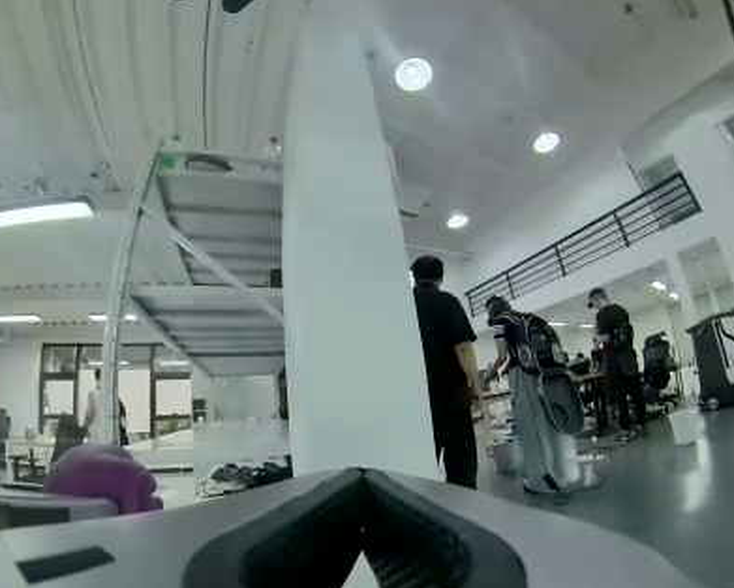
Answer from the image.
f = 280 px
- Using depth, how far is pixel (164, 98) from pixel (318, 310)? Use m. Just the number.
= 1.83
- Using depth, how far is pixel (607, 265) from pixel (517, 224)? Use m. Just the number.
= 2.43
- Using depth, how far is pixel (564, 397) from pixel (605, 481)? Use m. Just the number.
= 0.69
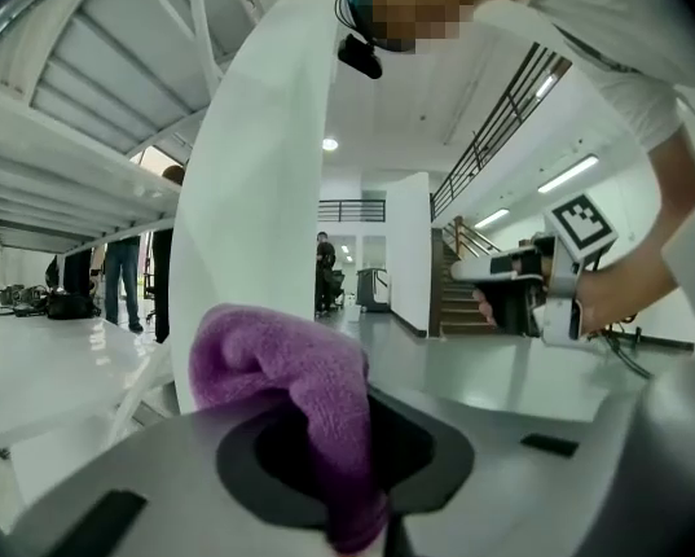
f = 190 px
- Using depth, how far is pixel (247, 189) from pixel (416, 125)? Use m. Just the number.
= 6.48
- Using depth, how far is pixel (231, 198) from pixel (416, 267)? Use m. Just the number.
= 2.59
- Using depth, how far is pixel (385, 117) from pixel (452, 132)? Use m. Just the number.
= 2.06
